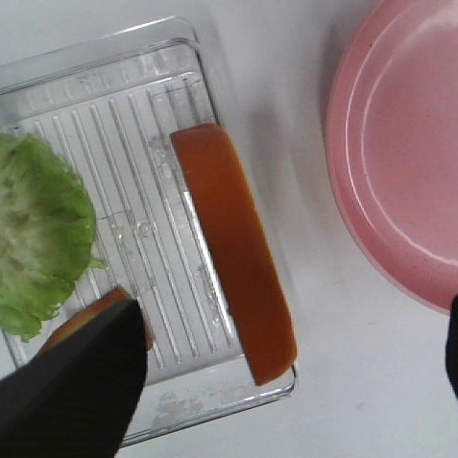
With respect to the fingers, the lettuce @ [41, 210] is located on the left.
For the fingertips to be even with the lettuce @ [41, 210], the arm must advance 148 mm.
